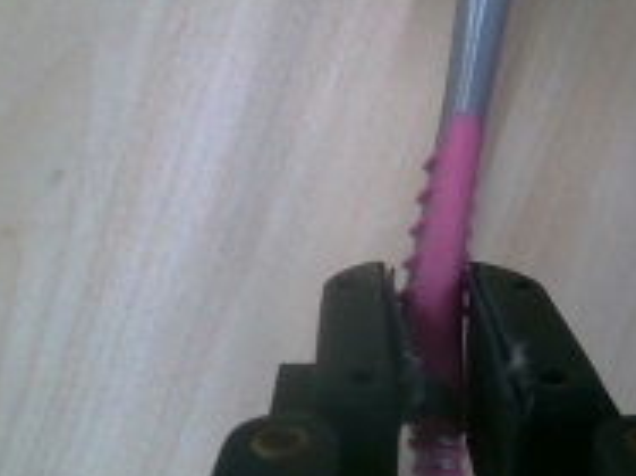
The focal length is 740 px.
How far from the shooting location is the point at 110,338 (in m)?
0.16

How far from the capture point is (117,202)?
0.16 m

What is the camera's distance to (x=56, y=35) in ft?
0.53

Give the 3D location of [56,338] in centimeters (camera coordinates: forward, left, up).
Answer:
(15.6, 5.5, -2.1)

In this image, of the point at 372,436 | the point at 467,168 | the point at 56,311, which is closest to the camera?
the point at 372,436

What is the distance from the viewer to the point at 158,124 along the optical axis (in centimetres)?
16.0

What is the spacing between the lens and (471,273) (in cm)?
10.4

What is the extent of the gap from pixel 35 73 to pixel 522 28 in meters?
0.10

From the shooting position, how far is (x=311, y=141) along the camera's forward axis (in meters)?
0.16

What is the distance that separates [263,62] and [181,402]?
7.4 centimetres

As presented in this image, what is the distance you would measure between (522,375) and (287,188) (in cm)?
9.0

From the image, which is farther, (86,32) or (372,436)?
(86,32)

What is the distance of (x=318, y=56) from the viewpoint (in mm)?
161

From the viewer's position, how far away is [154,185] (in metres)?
0.16

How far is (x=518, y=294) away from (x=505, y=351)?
14 millimetres

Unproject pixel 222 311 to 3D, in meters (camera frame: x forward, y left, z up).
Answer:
(0.157, 0.020, -0.016)

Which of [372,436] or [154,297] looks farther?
[154,297]

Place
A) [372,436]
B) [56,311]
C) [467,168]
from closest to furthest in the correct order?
[372,436]
[467,168]
[56,311]

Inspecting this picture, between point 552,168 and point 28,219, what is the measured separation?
4.43 inches

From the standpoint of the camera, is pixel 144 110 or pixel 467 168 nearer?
pixel 467 168

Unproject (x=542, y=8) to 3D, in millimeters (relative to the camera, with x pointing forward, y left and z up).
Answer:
(163, -50, 51)

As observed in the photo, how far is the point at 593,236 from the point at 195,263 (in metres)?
0.09

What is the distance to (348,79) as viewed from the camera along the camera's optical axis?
161 millimetres
